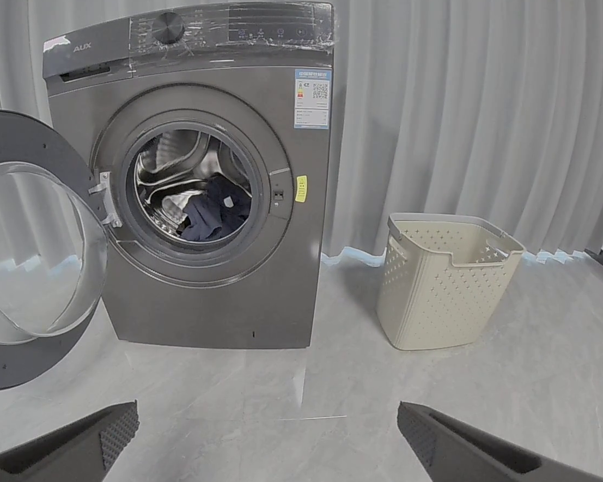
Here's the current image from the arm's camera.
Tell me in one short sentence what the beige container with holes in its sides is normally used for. It is normally used for holding or carrying laundry.
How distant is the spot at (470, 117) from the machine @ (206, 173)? about 110.6 cm
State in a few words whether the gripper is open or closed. It is open.
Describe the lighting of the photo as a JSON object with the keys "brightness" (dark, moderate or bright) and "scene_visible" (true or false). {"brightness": "bright", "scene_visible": true}
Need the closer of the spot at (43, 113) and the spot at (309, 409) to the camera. the spot at (309, 409)
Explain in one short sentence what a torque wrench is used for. A torque wrench is used to tighten bolts or nuts to a specific torque.
